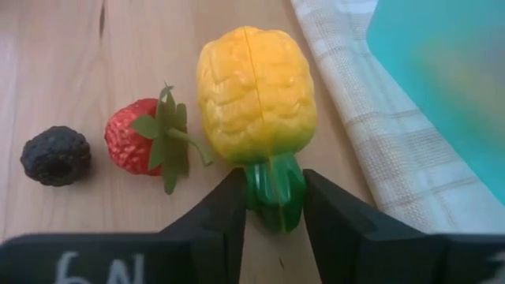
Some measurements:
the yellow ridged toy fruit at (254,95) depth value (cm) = 9.0
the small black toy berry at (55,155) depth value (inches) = 3.9
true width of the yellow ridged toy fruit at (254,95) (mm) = 41
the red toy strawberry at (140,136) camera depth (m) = 0.096
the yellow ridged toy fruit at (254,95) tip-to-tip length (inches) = 3.1
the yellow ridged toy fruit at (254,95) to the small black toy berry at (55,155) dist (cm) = 8.2
